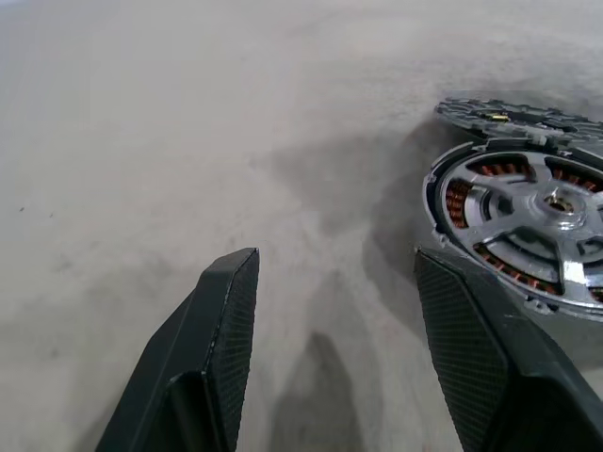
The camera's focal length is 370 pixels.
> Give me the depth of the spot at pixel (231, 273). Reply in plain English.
The depth at the spot at pixel (231, 273) is 3.1 inches.
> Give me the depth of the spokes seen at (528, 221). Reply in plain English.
The depth at the spokes seen at (528, 221) is 5.3 inches.
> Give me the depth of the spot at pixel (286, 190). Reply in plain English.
The depth at the spot at pixel (286, 190) is 7.4 inches.
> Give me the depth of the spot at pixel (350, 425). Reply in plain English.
The depth at the spot at pixel (350, 425) is 4.3 inches.
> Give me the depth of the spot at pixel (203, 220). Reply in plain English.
The depth at the spot at pixel (203, 220) is 6.9 inches.
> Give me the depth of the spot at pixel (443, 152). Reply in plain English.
The depth at the spot at pixel (443, 152) is 8.2 inches.
